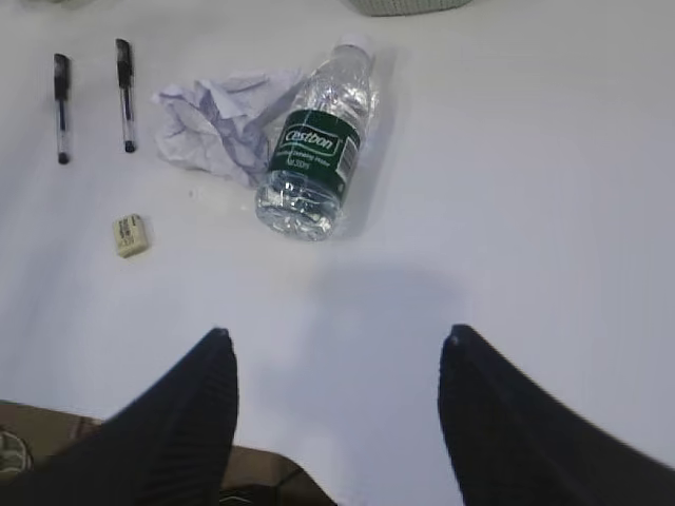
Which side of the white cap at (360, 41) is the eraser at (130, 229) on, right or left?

left

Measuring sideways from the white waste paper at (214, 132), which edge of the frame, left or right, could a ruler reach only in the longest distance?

right

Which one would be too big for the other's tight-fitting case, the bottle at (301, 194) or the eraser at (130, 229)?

the bottle

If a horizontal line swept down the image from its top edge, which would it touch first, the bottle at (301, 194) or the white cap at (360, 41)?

the white cap

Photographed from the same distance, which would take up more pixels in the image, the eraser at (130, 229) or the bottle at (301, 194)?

the bottle

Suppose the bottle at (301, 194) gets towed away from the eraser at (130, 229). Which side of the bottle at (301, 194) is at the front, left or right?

right

